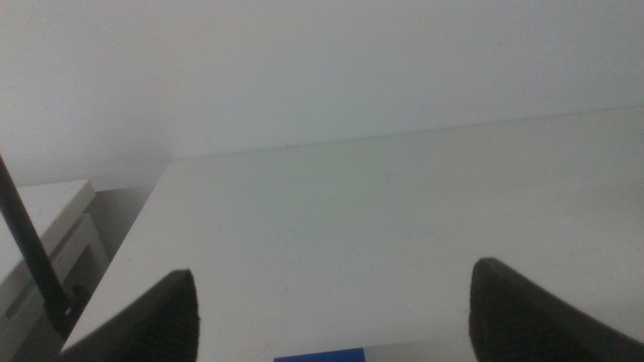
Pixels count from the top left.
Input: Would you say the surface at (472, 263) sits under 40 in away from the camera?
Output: Yes.
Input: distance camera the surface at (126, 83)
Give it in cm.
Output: 60.6
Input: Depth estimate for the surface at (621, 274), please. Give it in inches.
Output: 14.0
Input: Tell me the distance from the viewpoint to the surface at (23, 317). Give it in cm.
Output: 47.2
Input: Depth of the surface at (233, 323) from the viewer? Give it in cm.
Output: 36.0
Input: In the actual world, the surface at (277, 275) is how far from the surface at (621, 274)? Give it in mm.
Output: 278
